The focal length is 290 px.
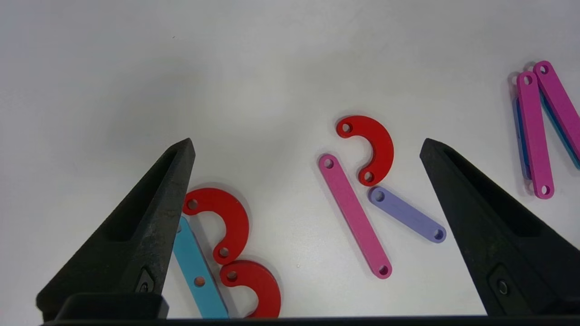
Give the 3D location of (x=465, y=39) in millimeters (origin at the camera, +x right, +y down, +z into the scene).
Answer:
(183, -124, 297)

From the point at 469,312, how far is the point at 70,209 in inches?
15.22

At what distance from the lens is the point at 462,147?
11.57 inches

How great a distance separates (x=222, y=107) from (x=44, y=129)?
0.499ft

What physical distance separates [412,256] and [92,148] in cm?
31.2

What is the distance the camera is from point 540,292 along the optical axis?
6.6 cm

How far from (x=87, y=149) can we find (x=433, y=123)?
0.323 metres

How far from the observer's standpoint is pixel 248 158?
0.878ft

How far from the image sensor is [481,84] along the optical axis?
0.977 ft

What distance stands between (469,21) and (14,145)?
0.443 metres

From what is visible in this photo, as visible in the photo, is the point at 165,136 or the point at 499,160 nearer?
the point at 165,136

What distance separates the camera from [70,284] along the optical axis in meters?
0.064

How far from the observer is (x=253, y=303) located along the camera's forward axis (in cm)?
26.4

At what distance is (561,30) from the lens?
310mm

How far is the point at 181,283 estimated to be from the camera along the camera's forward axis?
0.257 m

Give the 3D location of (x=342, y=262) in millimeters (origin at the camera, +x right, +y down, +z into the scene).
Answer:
(52, 96, 276)

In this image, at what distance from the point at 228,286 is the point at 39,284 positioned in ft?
0.519

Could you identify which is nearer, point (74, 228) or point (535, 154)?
point (74, 228)

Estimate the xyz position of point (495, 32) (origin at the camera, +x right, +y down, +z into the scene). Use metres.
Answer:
(0.218, -0.133, 0.301)

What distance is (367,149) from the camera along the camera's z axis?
28.1 centimetres

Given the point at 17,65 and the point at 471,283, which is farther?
the point at 471,283
